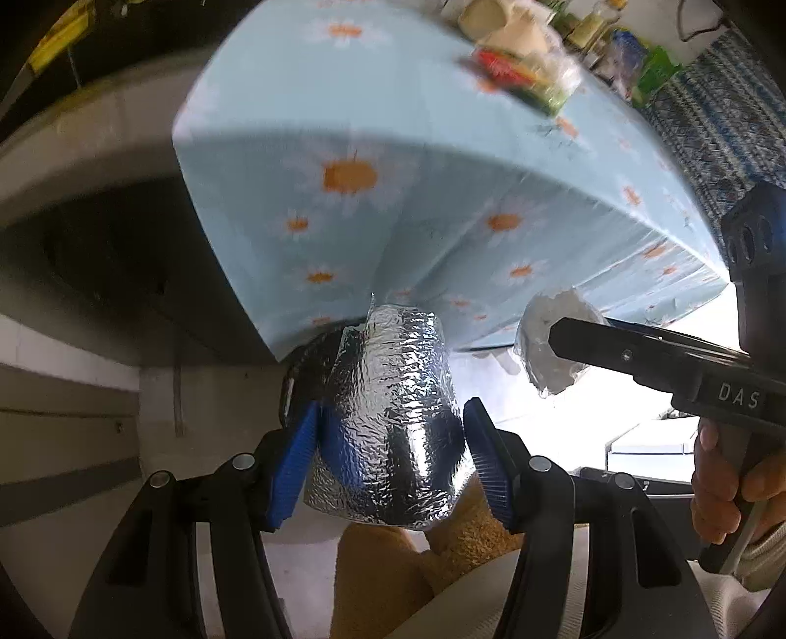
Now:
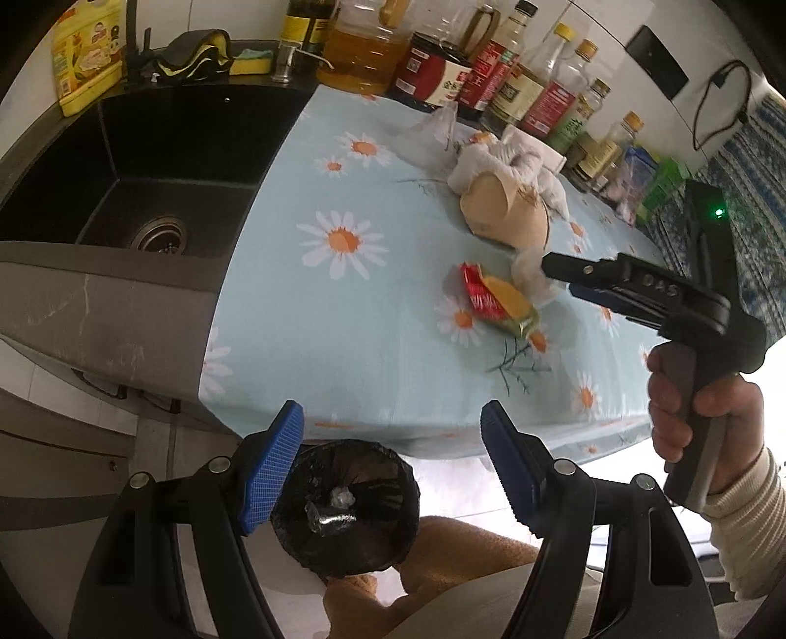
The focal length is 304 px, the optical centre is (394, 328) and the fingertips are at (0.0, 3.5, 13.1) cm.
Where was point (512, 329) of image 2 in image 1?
[540, 99]
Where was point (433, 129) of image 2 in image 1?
out of view
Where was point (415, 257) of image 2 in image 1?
[422, 44]
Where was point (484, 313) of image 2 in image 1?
[507, 79]
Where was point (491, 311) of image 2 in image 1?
[515, 76]
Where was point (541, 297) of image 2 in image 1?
[560, 80]
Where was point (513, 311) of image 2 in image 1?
[536, 78]
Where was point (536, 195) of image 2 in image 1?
[532, 17]
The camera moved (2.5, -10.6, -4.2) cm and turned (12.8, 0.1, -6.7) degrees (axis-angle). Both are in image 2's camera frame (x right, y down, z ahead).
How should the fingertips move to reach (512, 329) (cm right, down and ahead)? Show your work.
In image 1: (540, 99)
Lens distortion: too large to triangulate
Depth by eye ≈ 21.2 cm
Right of the camera ≈ 8.7 cm
Down from the camera ≈ 0.1 cm
Offset = (right, down, depth) - fingertips = (8.7, 0.1, 21.2) - (0.0, 3.5, 13.1) = (8.7, -3.4, 8.1) cm
Between the fingers? no
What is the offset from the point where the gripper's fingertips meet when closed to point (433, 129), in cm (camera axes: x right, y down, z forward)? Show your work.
In image 1: out of view, so can't triangulate
Depth by eye ≈ 24.9 cm
Right of the camera ≈ 3.8 cm
Down from the camera ≈ -19.4 cm
Offset = (right, down, depth) - fingertips = (3.8, -19.4, 24.9) - (0.0, 3.5, 13.1) = (3.8, -22.9, 11.8) cm
Between the fingers? no
